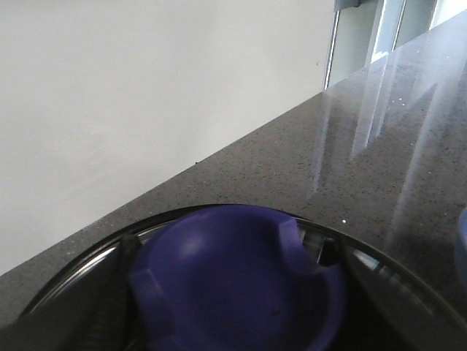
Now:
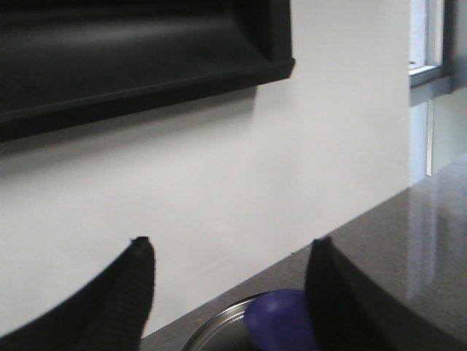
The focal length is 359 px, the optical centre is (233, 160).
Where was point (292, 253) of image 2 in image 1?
[196, 162]
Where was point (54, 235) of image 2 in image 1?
out of view
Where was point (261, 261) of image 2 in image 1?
[158, 173]
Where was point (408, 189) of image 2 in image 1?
[321, 94]
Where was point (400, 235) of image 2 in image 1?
[314, 140]
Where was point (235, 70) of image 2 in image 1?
out of view
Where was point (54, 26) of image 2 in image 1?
out of view
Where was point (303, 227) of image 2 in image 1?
[211, 132]
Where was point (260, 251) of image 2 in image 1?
[156, 161]
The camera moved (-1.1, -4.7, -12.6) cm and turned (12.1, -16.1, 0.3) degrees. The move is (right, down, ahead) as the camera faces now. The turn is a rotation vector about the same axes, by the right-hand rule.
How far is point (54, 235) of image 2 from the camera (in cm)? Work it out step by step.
Match in image 1: out of view, so can't triangulate
Depth by eye ≈ 38.6 cm
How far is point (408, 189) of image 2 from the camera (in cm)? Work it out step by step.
Match in image 1: (321, 94)
Lens distortion: small
Without the rotation = (321, 94) rotated by (-12.1, 16.1, -0.3) degrees = (437, 167)
Disparity in x = 437 − 408 = 29 px
Pixels from centre = 437 − 233 = 204 px
Depth = (focal length × move right − pixels from centre × move ahead) / disparity = (359 × (-1.1) − 204 × (-12.6)) / 29 = (-394.9 − (-2570.4)) / 29 = 2175.5 / 29 = 75.0 cm
